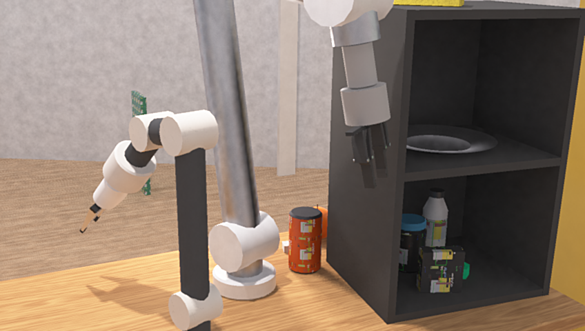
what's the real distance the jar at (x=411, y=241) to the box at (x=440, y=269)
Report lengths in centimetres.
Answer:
9
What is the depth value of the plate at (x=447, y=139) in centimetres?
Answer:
126
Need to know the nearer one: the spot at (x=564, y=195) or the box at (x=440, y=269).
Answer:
box at (x=440, y=269)
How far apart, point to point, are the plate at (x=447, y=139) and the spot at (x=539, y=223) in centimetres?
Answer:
23
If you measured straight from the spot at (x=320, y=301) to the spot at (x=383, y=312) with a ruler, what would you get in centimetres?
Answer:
12
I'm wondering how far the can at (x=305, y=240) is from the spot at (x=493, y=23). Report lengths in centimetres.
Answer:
57
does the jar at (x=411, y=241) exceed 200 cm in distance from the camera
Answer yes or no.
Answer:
no
